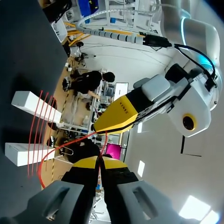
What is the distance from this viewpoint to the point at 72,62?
2099 mm

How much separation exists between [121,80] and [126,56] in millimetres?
1373

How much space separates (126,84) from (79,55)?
150.0cm

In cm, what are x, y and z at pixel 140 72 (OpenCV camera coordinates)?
(99.3, -135.4, 308.4)

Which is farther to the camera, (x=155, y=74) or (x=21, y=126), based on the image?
(x=155, y=74)

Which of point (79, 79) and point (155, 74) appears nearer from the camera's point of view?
point (79, 79)

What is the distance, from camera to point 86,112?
4.143 m

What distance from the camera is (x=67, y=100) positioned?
7.472ft

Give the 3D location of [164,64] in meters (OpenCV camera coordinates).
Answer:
(1.650, -1.422, 2.428)

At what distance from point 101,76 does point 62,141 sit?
6.081ft

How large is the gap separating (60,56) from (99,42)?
81.88 inches

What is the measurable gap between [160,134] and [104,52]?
9.370ft

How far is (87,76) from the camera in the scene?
1.743 metres

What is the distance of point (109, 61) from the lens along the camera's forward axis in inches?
109.46

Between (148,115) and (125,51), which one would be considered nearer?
(148,115)

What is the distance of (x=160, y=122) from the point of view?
2765mm

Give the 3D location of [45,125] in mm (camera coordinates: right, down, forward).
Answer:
(-398, 83, 495)

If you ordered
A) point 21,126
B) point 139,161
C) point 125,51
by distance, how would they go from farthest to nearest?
point 139,161 → point 125,51 → point 21,126

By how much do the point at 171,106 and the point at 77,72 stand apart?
2.619 meters

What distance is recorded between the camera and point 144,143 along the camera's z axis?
3.840 metres

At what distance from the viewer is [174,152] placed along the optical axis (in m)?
1.711

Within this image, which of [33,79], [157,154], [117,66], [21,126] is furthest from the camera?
[117,66]

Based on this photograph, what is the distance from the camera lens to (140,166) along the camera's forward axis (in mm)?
3433
